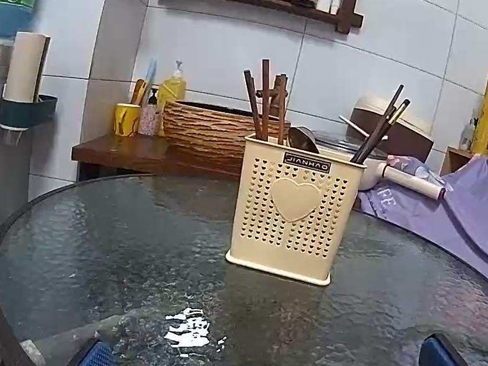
The real-world width of the cream perforated utensil holder at pixel <294, 212> is close to 13.1 centimetres.
